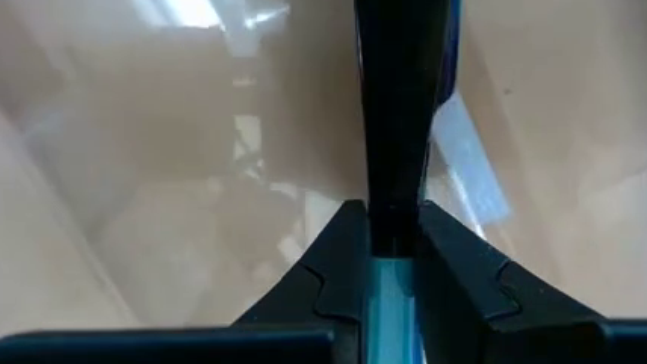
Where in the image can you see the teal-and-black utensil? Don't guess: give None if it isn't shown. -> [390, 70]
